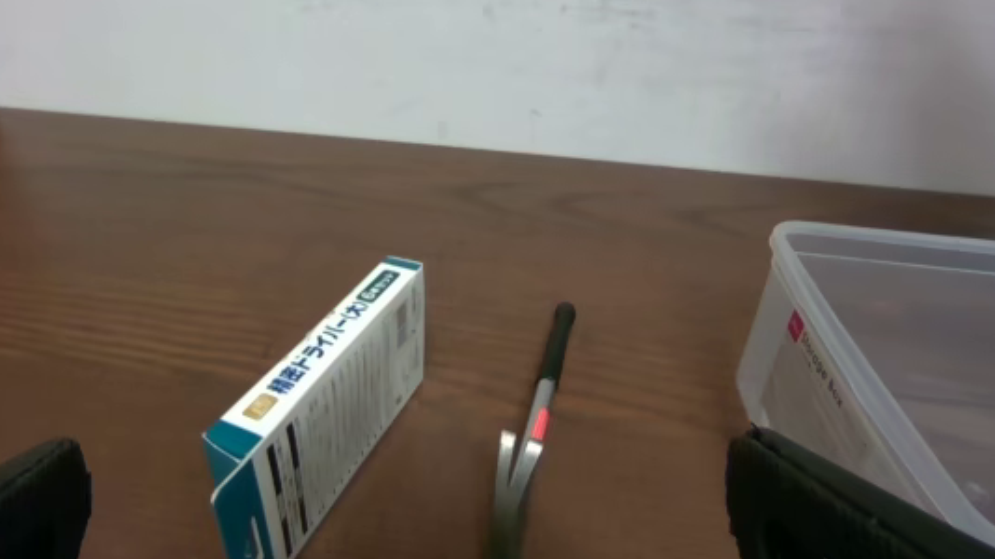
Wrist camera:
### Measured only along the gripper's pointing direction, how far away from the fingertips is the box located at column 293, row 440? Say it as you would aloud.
ten centimetres

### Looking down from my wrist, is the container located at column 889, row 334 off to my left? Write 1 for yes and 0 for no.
0

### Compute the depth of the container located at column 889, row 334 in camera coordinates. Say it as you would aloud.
thirty-two centimetres

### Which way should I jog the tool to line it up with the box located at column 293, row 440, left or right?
left

